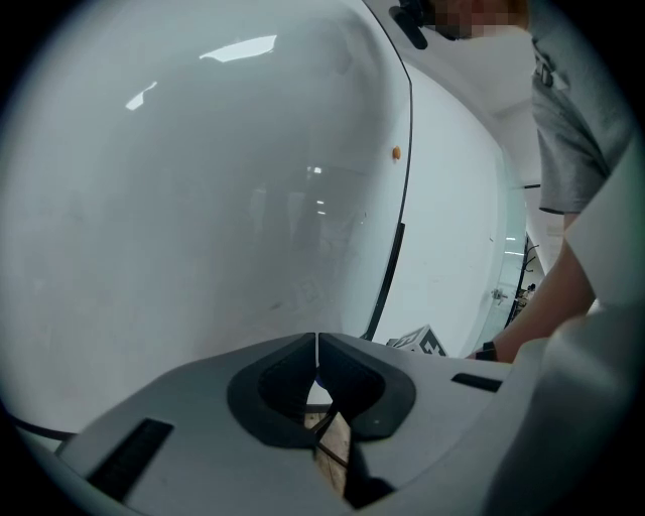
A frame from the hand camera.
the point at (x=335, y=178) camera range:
16 cm.
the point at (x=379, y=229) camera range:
28 cm.
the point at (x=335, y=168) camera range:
15 cm.
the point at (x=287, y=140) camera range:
11 cm.
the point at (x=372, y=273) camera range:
30 cm.
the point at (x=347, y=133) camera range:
15 cm.
